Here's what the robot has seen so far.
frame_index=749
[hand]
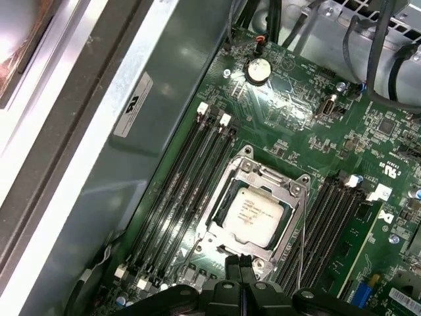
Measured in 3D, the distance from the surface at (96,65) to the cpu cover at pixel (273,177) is 7 in.
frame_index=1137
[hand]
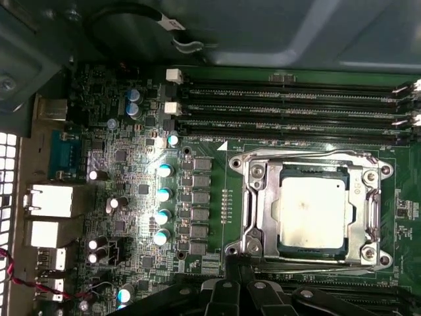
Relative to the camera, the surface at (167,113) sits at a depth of 6 in.
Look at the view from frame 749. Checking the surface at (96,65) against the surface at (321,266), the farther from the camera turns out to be the surface at (321,266).
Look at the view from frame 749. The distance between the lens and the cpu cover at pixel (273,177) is 9 in.
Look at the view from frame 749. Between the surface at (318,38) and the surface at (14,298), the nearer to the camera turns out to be the surface at (14,298).
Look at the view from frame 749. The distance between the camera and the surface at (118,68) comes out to 3 in.
